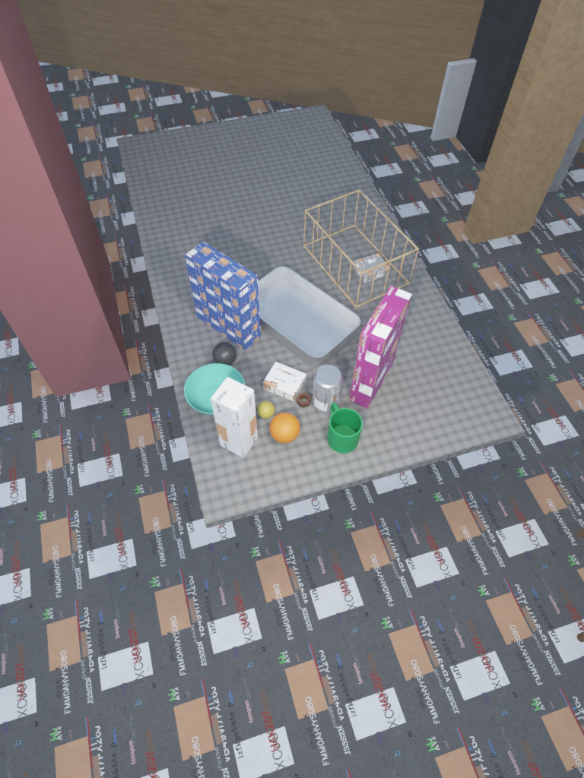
Tell me the distance between the camera and the tray at pixel (x=304, y=317). In feet, please. Answer in JSON. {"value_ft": 5.1}
Measure the box at pixel (x=284, y=381) to the nut at pixel (x=303, y=396), straight line. In feet, please. Answer in JSON. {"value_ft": 0.2}
Guess how far the nut at pixel (x=303, y=396) is from the lens. In feet, please. Answer in JSON. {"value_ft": 4.6}
Based on this photo, what's the distance between the ball at pixel (x=265, y=409) and the tray at pixel (x=304, y=317)? In feet, please. Answer in JSON. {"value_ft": 1.1}
Judging from the image, how far is pixel (x=336, y=405) from pixel (x=555, y=380)? In feet, please. Answer in JSON. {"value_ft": 5.3}
Does pixel (x=335, y=436) sit beyond the 3 ft mark from the camera? Answer in JSON. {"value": true}
